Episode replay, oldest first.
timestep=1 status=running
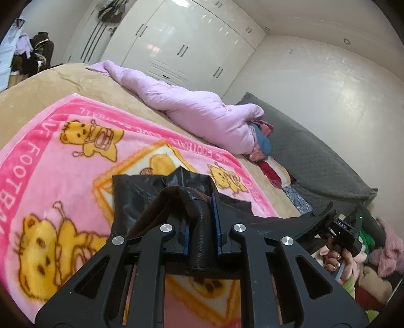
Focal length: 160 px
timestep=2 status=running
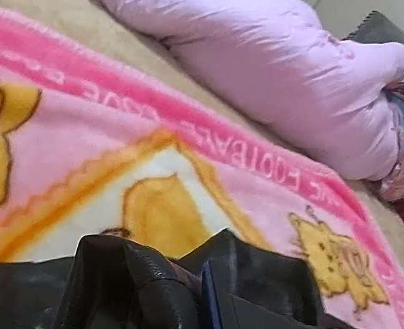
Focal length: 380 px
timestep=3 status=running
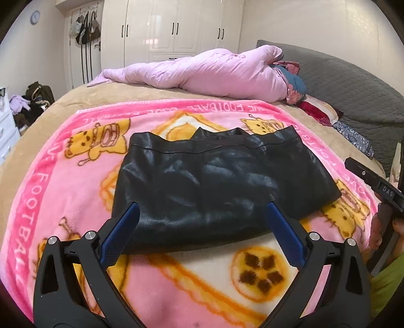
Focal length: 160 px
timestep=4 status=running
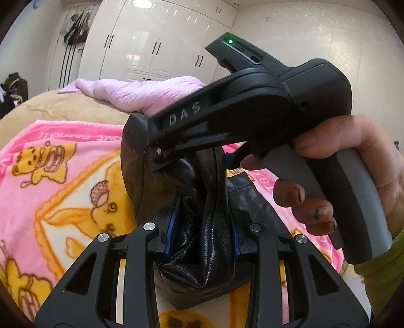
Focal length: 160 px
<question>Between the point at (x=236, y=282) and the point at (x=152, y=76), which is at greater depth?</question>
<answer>Farther: the point at (x=152, y=76)</answer>
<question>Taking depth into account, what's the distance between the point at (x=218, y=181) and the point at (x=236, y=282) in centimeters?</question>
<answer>19.5 cm or so.</answer>
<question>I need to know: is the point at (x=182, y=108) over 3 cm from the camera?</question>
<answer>yep</answer>
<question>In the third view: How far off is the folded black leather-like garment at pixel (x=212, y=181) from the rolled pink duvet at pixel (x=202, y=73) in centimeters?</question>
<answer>approx 71.1 cm</answer>
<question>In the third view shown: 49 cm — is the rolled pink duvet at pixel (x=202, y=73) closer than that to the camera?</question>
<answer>nope</answer>
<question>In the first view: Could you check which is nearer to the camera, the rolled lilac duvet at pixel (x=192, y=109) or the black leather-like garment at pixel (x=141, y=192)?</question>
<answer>The black leather-like garment, it seems.</answer>
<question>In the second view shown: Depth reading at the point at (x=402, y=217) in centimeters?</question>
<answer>114.5 cm from the camera.</answer>
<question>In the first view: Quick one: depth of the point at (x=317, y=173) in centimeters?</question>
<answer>About 116.3 cm.</answer>
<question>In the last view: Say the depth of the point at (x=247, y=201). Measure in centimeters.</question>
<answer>The point at (x=247, y=201) sits about 33.6 cm away.</answer>
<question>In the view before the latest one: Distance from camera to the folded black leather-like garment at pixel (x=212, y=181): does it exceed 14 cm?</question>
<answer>yep</answer>
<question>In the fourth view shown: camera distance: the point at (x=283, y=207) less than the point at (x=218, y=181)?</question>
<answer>nope</answer>
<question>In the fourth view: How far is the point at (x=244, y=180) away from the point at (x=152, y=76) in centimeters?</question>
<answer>My estimate is 248.9 cm.</answer>
